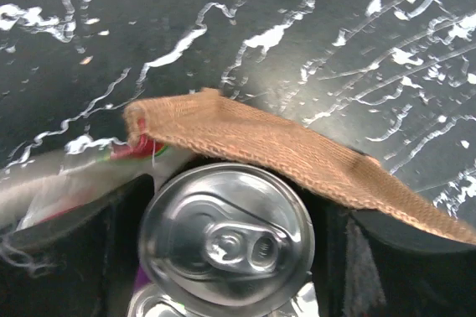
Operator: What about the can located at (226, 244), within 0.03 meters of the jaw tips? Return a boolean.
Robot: False
